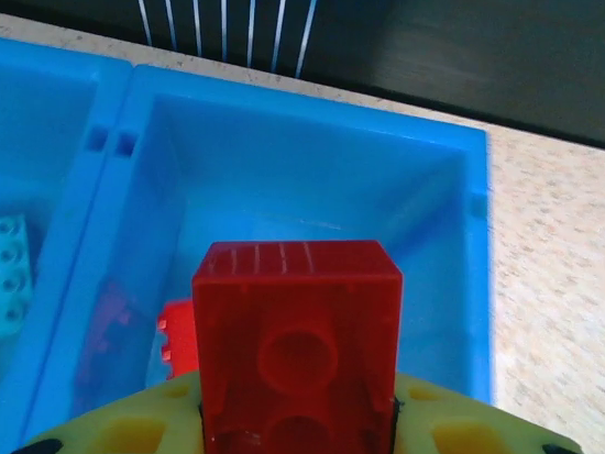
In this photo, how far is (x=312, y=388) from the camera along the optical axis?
0.067 m

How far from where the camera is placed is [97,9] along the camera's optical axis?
0.295m

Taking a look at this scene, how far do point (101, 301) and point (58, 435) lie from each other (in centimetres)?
9.0

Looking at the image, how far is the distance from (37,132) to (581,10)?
29.8 cm

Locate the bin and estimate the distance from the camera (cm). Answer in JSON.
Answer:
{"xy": [472, 251], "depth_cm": 17.0}

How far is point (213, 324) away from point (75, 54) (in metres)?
0.156

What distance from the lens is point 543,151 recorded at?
1.092 feet

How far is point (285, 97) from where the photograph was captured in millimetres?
179

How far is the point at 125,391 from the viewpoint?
0.192 metres

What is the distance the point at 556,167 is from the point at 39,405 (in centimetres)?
35.5

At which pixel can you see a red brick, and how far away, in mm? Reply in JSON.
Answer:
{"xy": [296, 350], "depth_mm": 66}

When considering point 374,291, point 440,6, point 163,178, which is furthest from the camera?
point 440,6

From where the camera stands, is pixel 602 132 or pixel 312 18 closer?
pixel 312 18

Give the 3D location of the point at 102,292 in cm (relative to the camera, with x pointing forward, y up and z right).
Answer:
(14.6, -2.3, -6.9)

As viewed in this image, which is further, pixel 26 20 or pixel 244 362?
pixel 26 20

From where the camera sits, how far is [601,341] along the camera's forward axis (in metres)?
0.287

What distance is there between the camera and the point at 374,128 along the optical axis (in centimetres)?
18.1

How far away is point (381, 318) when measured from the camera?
6.6cm

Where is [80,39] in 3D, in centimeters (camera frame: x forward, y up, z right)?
(30.3, 13.4, -15.8)
